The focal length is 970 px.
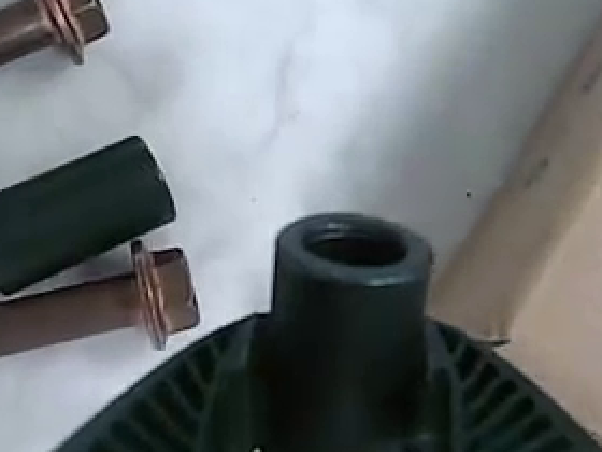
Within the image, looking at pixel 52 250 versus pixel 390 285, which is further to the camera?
pixel 52 250

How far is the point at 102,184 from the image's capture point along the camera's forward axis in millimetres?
184

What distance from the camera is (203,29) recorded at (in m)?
0.205

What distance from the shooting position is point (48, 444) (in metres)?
0.188

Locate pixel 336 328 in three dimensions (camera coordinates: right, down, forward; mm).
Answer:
(4, 12, 116)

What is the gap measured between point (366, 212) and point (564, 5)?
68 mm

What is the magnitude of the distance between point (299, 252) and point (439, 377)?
0.076 ft

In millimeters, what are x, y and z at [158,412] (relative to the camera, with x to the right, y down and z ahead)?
(-16, 21, 111)

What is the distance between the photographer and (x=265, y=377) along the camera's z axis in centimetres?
12.6

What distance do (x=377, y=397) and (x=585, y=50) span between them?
4.93 inches

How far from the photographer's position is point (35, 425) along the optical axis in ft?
0.616

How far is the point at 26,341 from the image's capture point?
18.3cm

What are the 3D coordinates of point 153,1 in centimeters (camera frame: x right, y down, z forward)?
(-3.1, -4.7, 20.5)

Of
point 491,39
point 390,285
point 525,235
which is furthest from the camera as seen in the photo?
point 491,39

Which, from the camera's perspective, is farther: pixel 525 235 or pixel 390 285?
pixel 525 235

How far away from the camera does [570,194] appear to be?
0.529 ft

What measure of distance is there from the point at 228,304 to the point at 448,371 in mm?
85

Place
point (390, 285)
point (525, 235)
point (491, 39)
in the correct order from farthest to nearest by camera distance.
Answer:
1. point (491, 39)
2. point (525, 235)
3. point (390, 285)

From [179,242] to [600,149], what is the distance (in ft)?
0.279

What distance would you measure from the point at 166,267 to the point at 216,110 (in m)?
0.038

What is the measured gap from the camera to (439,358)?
0.396 feet

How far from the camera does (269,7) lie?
0.208 metres
